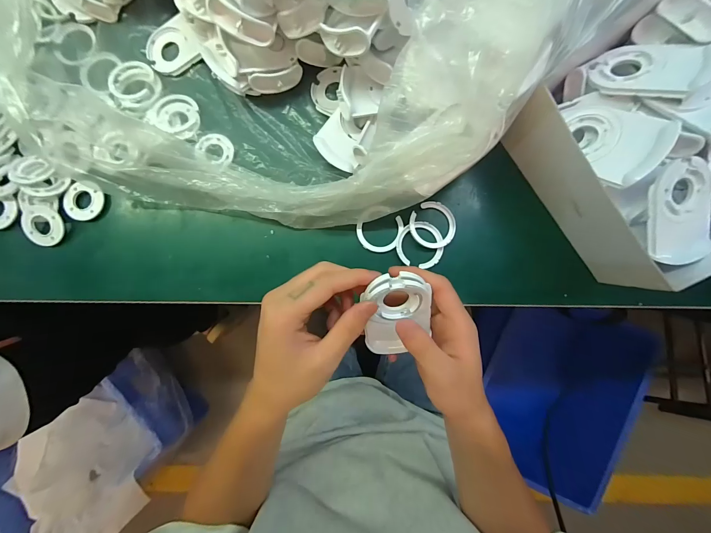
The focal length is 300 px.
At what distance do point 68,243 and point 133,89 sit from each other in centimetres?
19.1

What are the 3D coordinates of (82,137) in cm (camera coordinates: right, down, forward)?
(-30.1, -14.2, 32.9)

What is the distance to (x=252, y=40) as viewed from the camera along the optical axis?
280mm

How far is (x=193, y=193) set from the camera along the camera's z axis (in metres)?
0.318

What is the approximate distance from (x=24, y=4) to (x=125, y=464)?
1090 millimetres

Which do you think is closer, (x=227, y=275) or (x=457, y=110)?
(x=457, y=110)

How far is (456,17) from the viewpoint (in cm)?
22.0

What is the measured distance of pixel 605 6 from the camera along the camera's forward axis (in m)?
0.241

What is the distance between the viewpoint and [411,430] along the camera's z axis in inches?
16.60

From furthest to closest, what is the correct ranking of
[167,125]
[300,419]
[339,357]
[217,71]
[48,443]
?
[48,443] → [300,419] → [167,125] → [217,71] → [339,357]

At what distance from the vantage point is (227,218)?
13.31 inches

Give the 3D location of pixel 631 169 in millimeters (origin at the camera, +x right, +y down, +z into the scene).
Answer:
(221, -78, 239)

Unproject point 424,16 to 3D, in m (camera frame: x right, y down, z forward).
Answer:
(0.051, -0.184, 0.220)

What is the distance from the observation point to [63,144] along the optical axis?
333 millimetres

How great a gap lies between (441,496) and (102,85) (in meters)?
0.602

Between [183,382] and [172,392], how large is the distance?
1.56 inches

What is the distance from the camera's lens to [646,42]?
27.0 cm

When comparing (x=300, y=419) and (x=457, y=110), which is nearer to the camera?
(x=457, y=110)

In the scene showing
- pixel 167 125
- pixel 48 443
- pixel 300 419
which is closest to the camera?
pixel 167 125

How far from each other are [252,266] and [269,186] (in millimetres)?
89

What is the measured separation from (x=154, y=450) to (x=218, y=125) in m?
0.991

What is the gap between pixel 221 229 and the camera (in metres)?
0.336

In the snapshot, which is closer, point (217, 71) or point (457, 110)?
point (457, 110)
